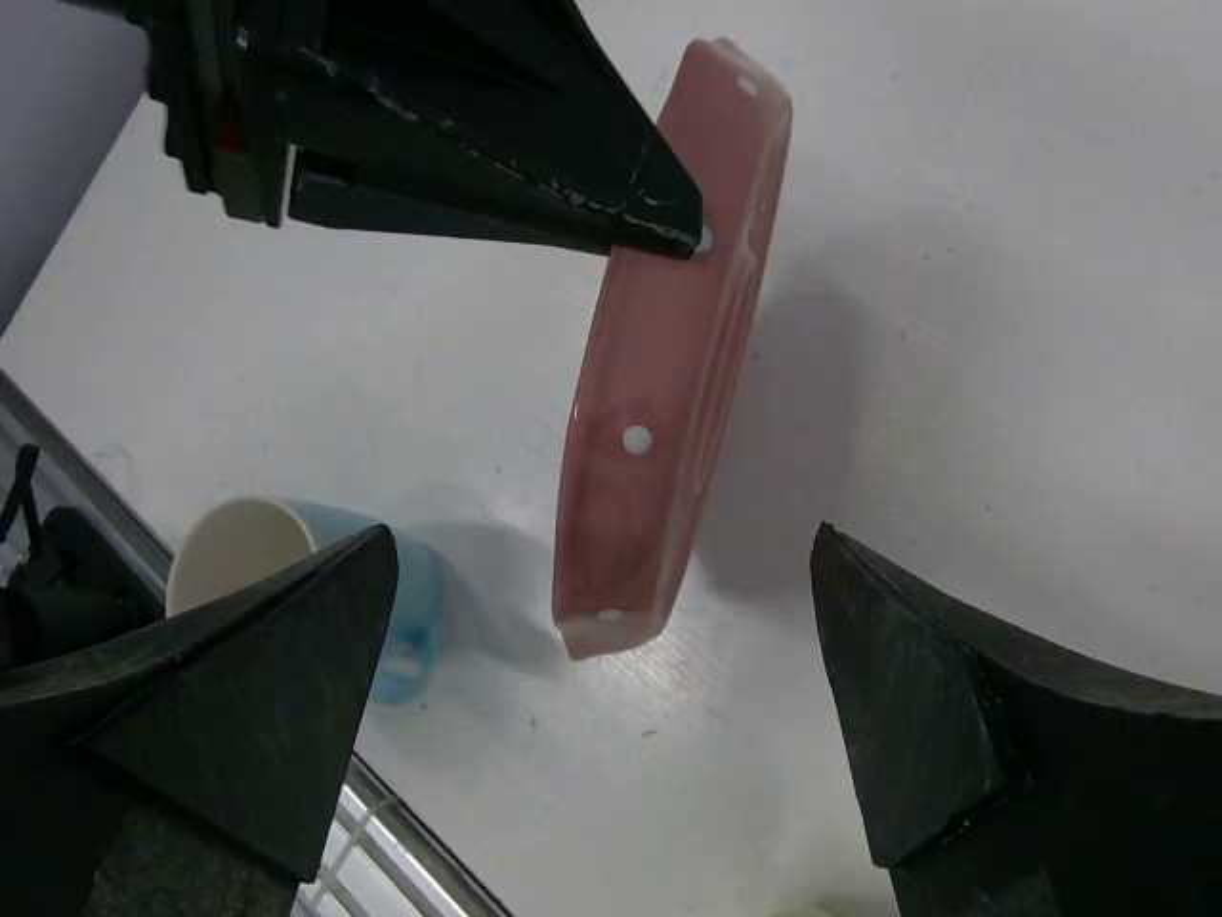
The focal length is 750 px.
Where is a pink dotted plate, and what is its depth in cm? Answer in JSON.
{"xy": [673, 319], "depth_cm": 16.1}
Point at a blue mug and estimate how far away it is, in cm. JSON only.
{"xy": [252, 535], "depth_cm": 32.7}
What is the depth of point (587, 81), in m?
0.147
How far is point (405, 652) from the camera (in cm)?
34.0
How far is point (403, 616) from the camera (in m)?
0.342
